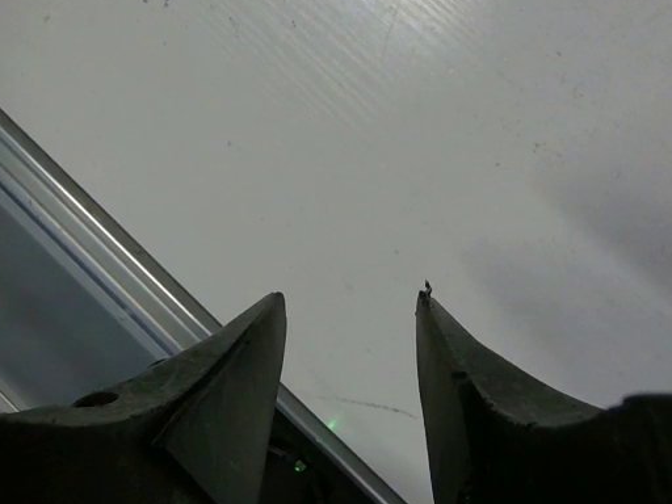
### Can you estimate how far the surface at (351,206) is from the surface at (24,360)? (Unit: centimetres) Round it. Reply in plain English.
About 58 cm, straight-line.

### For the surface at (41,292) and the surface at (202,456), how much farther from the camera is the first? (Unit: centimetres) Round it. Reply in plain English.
44 cm behind.

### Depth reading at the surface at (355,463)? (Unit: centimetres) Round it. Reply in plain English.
About 36 cm from the camera.

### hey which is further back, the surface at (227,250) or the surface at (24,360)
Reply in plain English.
the surface at (24,360)

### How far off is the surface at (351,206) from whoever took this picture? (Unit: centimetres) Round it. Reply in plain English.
Roughly 25 cm.

